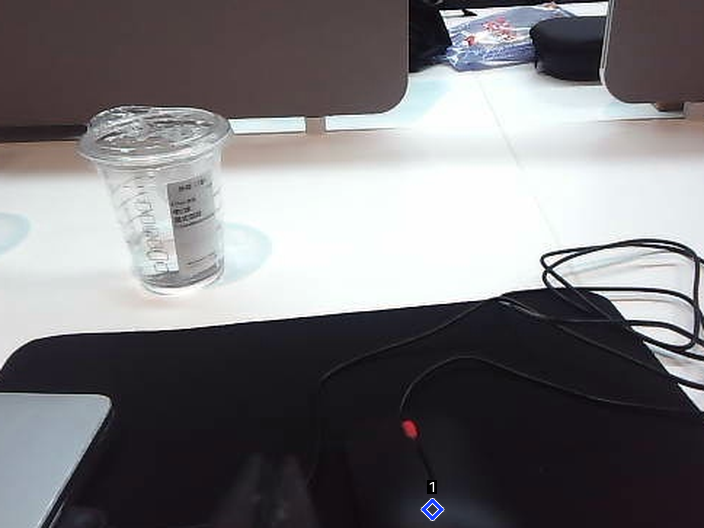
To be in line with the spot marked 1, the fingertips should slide 4 cm right.
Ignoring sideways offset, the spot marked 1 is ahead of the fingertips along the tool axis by 9 cm.
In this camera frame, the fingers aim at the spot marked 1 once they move down.
